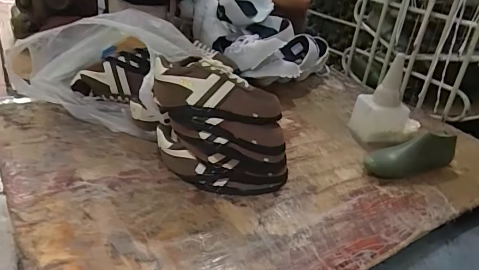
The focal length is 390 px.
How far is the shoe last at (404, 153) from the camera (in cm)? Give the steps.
Edges: (365, 168), (456, 143)
Physical size ≈ 23.2 cm
Size in pixels = √((456 − 365)² + (168 − 143)²) = 94 px
Depth = focal length × physical size / size in pixels = 390 × 23.2 / 94 = 96.3 cm
